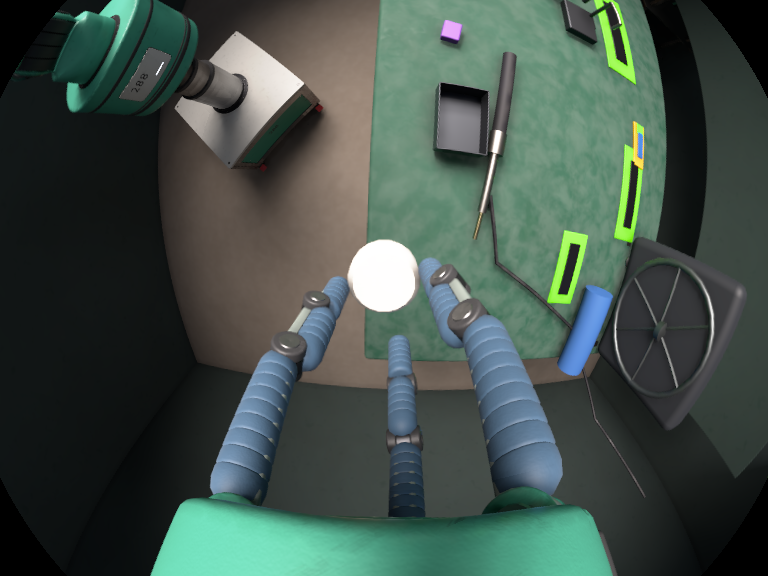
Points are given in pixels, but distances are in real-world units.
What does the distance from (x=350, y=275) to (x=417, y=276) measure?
1.69 inches

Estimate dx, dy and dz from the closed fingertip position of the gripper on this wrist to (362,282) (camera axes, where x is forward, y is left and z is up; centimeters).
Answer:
(-0.2, 1.7, 1.8)

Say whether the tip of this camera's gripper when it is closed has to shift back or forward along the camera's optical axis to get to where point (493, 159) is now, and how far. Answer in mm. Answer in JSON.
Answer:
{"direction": "forward", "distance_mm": 284}

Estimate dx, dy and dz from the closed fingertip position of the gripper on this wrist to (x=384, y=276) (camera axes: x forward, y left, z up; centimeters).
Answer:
(-0.4, 0.3, 2.2)

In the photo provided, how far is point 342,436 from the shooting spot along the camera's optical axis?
1348 millimetres

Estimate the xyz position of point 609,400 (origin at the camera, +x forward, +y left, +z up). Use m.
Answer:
(1.428, -1.888, -0.942)

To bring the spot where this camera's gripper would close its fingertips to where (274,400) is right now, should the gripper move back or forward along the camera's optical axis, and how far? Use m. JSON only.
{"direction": "back", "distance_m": 0.095}

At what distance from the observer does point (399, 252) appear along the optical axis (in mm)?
159

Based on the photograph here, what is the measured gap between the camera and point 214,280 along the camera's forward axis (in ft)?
4.749

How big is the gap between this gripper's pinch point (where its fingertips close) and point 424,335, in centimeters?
50.3

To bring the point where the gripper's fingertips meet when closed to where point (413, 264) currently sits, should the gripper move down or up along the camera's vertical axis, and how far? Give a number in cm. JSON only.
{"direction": "up", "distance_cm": 2.9}

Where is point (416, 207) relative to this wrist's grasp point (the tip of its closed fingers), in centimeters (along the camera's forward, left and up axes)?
(35.7, -6.5, 18.4)

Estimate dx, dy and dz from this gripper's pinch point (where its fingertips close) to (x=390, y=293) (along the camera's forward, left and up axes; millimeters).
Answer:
(0, -1, 11)

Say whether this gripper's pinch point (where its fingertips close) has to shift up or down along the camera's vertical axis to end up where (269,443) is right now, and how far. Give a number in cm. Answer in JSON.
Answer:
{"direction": "down", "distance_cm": 3.0}

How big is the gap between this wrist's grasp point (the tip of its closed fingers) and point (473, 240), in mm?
446

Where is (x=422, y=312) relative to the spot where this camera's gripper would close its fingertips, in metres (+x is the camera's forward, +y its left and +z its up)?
(0.455, -0.090, -0.045)

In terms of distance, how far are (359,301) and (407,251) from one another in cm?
4.6

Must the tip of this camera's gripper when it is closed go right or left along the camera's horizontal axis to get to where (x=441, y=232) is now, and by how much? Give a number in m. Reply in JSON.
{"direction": "right", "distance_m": 0.122}

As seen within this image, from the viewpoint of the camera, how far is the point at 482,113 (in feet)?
1.385

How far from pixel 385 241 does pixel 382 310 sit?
4.6 centimetres
